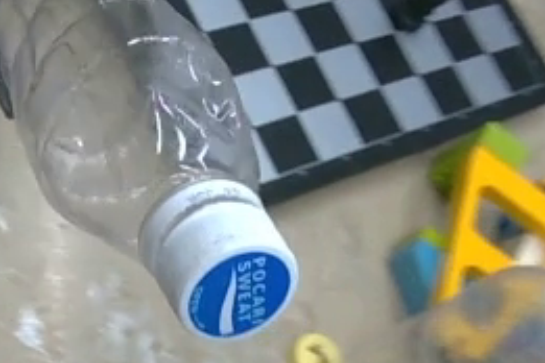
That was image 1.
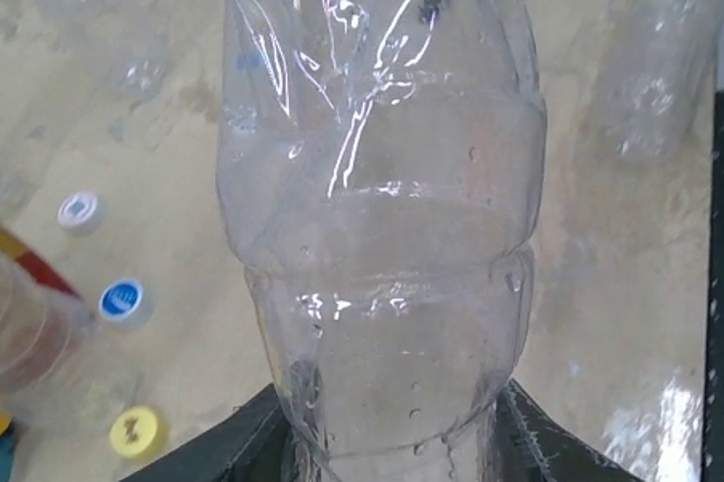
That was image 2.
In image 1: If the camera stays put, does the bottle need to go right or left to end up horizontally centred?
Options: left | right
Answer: right
